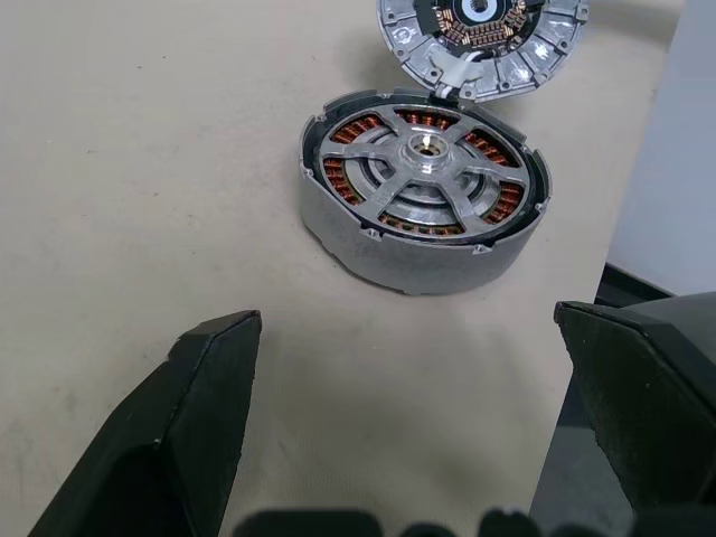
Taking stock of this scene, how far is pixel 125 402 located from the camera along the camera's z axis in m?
0.07

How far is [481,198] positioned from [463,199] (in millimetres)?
12

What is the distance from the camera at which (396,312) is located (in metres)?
0.15

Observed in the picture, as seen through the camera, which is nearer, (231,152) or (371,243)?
(371,243)

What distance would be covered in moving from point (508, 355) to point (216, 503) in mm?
105

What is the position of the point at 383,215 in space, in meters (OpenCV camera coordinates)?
(0.008, -0.019, 0.146)

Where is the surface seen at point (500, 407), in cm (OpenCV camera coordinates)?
(4.4, 4.2, 13.6)

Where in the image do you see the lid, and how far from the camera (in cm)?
[484, 46], 17.8 cm

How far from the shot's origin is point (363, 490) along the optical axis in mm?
116

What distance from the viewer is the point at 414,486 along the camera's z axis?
118 millimetres

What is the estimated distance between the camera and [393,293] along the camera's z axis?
0.511 feet

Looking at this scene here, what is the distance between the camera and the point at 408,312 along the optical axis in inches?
6.00

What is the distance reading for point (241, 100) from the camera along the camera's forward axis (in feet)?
0.69

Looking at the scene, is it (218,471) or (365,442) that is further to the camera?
(365,442)

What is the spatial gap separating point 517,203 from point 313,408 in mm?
98

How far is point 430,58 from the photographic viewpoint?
0.18 meters

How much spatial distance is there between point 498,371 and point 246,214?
0.11m

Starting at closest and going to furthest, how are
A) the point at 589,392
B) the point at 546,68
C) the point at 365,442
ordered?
the point at 589,392 < the point at 365,442 < the point at 546,68
